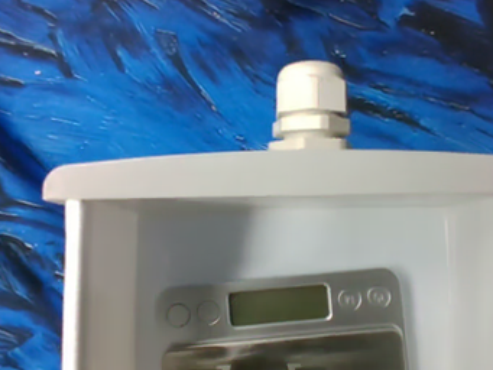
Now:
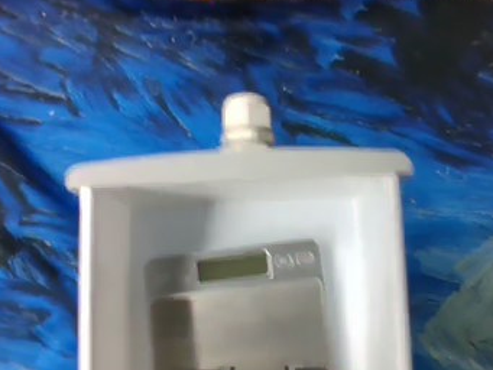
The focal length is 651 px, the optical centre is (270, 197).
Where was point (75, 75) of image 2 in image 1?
[69, 24]
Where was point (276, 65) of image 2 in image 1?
[328, 20]
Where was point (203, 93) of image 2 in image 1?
[232, 53]
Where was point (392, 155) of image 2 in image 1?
out of view
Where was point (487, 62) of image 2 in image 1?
out of view
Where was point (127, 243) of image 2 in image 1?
[134, 265]
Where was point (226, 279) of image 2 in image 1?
[269, 321]
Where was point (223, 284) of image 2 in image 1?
[265, 327]
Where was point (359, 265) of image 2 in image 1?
[452, 306]
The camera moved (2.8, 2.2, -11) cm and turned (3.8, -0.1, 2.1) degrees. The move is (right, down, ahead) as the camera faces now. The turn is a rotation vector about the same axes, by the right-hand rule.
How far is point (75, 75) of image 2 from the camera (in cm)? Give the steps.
Match in image 1: (69, 24)
Lens distortion: small
Without the rotation = (69, 24) rotated by (-3.8, 0.1, -2.1) degrees = (68, 77)
Disparity in x = 68 - 75 = -7 px, too small to triangulate
Estimated depth ≈ 51.2 cm
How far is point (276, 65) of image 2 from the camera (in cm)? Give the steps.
Match in image 1: (328, 20)
Lens distortion: small
Without the rotation = (328, 20) rotated by (-3.8, 0.1, -2.1) degrees = (323, 64)
Disparity in x = 323 - 276 = 47 px
Pixels from centre = 323 - 270 = 53 px
Depth = (focal length * move right - pixels from centre * move ahead) / disparity = (651 * 2.8 - 53 * (-11)) / 47 = (1822.8 - (-583)) / 47 = 2405.8 / 47 = 51.2 cm
